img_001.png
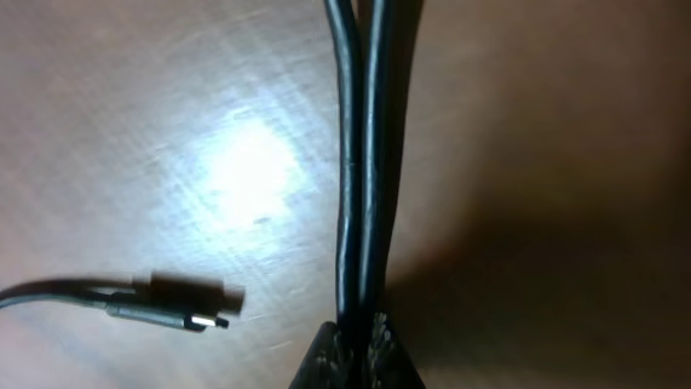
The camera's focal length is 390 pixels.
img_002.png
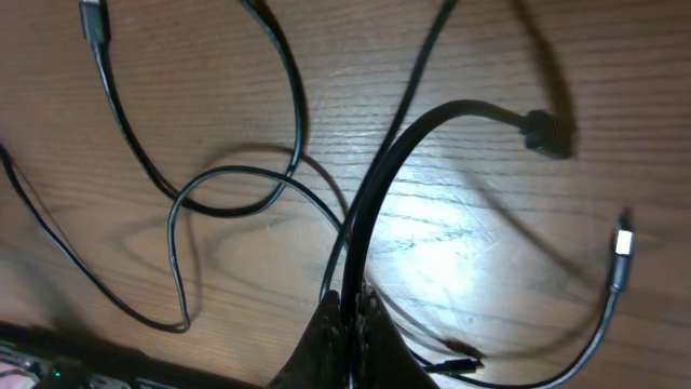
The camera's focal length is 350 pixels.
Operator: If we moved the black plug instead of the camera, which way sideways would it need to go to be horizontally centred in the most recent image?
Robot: Left
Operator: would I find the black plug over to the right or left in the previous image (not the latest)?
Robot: Left
